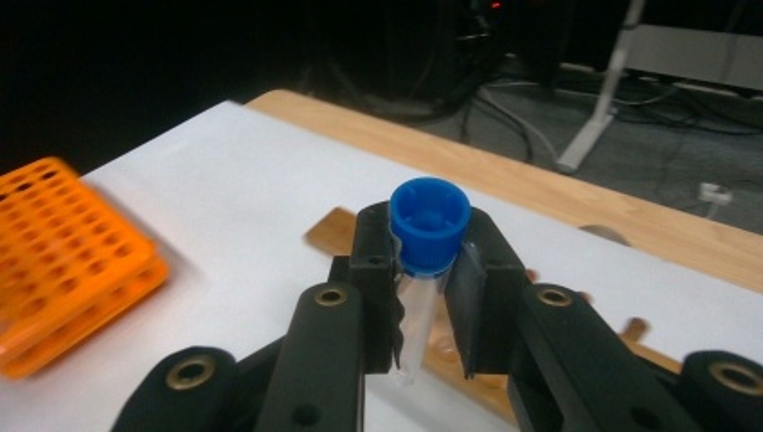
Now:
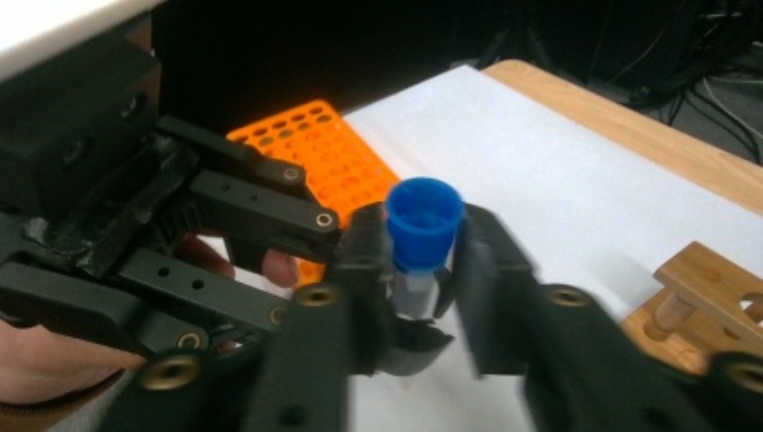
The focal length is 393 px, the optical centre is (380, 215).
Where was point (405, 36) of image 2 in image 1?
[208, 84]
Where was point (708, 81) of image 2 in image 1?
[484, 87]
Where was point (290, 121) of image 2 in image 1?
[8, 185]
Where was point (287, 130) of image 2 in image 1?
[3, 196]
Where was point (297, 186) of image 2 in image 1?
moved
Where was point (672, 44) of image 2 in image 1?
[444, 61]
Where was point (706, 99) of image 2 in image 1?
[487, 102]
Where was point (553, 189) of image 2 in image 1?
[291, 195]
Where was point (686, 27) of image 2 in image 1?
[450, 47]
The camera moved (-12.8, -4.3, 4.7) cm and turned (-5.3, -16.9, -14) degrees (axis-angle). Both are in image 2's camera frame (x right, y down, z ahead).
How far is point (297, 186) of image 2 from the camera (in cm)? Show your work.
Match in image 1: it moved, so can't triangulate
Estimated depth ≈ 14.1 cm
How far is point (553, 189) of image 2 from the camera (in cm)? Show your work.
Match in image 1: (291, 195)
Lens distortion: small
With the camera's turn undone = (291, 195) rotated by (5.3, 16.9, 14) degrees = (419, 152)
Shift in x = 419 - 553 = -134 px
Pixels from centre = 419 - 380 = 39 px
Depth = (focal length * move right - pixels from centre * move ahead) / shift = (393 * (-12.8) - 39 * 4.7) / (-134) = (-5030.4 - 183.3) / (-134) = -5213.7 / (-134) = 38.9 cm
